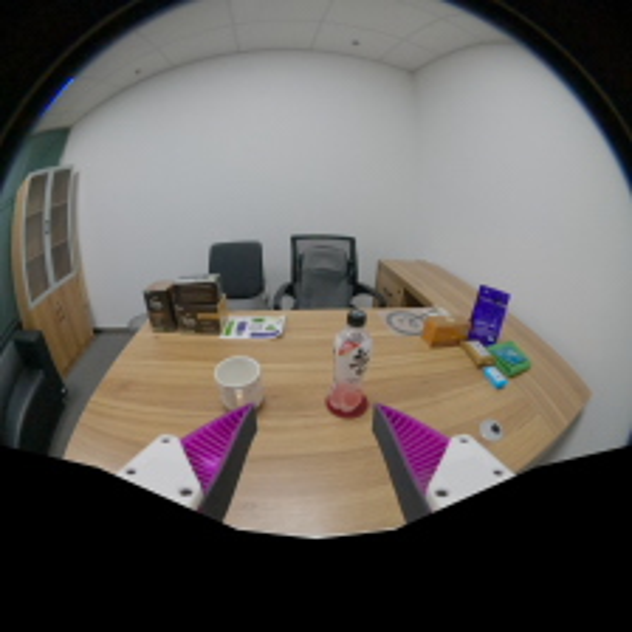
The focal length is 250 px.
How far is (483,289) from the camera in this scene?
2.160 feet

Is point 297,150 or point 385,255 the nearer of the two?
point 297,150

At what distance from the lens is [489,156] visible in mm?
877

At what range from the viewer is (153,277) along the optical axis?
1.75 m

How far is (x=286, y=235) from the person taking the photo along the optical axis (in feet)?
5.89

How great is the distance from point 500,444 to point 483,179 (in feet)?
4.45

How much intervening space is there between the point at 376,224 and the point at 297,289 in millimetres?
915

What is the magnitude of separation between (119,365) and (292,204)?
1564 millimetres

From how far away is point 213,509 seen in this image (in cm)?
6.0

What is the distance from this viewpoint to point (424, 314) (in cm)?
88.5

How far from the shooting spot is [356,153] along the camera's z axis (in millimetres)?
1568

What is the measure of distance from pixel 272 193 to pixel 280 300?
0.88 m

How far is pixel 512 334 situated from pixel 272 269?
5.471 ft

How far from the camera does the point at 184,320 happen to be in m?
0.68

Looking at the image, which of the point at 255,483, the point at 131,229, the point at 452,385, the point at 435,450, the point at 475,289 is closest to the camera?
the point at 435,450

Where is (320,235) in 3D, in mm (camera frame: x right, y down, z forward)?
(25, -512, 1534)

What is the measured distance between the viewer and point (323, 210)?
1.74m

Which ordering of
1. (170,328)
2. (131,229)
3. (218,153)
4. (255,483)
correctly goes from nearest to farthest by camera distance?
(255,483), (170,328), (218,153), (131,229)

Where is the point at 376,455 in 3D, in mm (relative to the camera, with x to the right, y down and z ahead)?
(106, 248, 375)

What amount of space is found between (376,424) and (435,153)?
1961 millimetres

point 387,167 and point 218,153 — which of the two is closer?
point 218,153

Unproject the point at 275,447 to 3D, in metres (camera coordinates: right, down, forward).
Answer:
(-0.073, 0.234, 0.388)

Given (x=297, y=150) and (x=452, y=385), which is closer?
(x=452, y=385)
